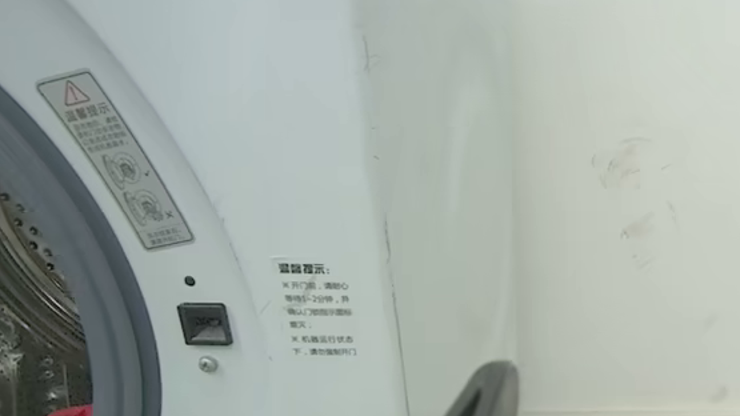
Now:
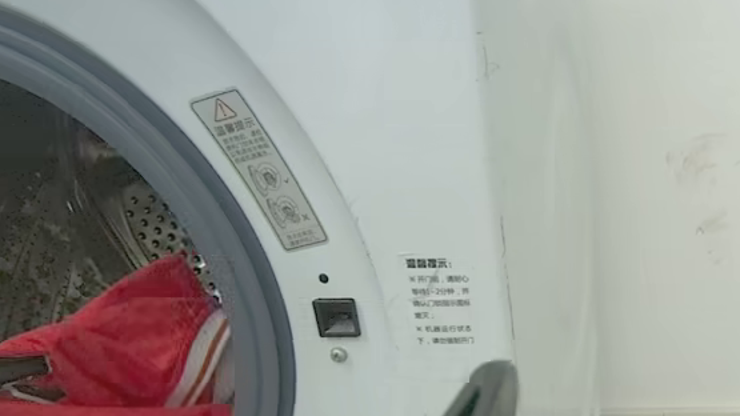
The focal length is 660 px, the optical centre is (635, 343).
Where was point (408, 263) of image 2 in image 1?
[281, 268]
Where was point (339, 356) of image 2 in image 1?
[208, 366]
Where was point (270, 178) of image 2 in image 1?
[127, 169]
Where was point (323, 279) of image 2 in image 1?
[189, 282]
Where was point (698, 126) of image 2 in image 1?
[623, 127]
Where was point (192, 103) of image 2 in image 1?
[39, 84]
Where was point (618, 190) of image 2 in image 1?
[541, 188]
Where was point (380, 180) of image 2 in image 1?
[249, 177]
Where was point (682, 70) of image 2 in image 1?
[608, 69]
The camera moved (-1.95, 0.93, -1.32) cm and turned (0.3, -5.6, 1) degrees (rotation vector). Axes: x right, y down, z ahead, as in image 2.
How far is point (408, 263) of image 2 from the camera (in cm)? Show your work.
Same point in image 1: (281, 268)
Lens distortion: small
Corrected for the turn = (281, 268) rotated by (-0.3, 5.6, -1) degrees = (359, 280)
Disparity in x = 359 - 408 = -49 px
Pixels from centre = 359 - 635 = -276 px
Depth = (focal length * move right - pixels from centre * move ahead) / disparity = (660 * (-1.95) - (-276) * (-1.32)) / (-49) = (-1287 - 364.32) / (-49) = -1651.32 / (-49) = 33.7 cm
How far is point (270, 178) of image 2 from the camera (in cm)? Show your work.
Same point in image 1: (127, 169)
Lens distortion: too large to triangulate
Estimated depth: about 33.1 cm
